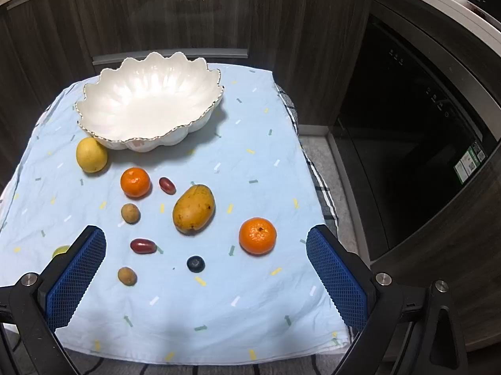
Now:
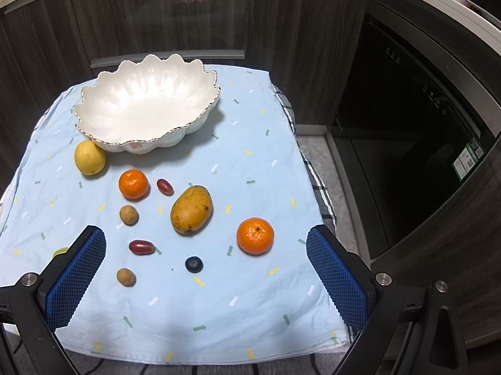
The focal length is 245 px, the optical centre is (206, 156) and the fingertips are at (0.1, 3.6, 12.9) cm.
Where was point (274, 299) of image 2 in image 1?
[276, 299]
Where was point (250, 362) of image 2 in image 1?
[251, 363]
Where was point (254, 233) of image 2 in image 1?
[257, 234]
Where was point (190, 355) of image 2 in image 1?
[191, 355]
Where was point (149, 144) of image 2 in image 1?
[151, 142]
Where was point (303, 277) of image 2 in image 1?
[305, 278]
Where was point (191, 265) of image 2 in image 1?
[192, 265]
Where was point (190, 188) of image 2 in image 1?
[193, 186]
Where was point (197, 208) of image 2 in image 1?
[199, 207]
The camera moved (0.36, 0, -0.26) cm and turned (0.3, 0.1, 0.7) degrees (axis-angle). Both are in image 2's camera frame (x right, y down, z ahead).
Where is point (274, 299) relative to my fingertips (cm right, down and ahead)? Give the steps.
Match in image 1: (276, 299)
Lens distortion: too large to triangulate
Depth ≈ 24.4 cm
Right of the camera ≈ 8.0 cm
Down from the camera ≈ 16.8 cm
Offset = (right, down, depth) - fingertips = (8.0, 16.8, 24.4) - (0.1, 3.6, 12.9) = (7.9, 13.2, 11.5) cm
Would closing now pinch that exact spot? no
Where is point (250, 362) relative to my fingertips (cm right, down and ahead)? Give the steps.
Match in image 1: (251, 363)
Lens distortion: too large to triangulate
Depth ≈ 19.4 cm
Right of the camera ≈ 4.8 cm
Down from the camera ≈ 22.6 cm
Offset = (right, down, depth) - fingertips = (4.8, 22.6, 19.4) - (0.1, 3.6, 12.9) = (4.7, 19.0, 6.5) cm
Would closing now pinch that exact spot? no
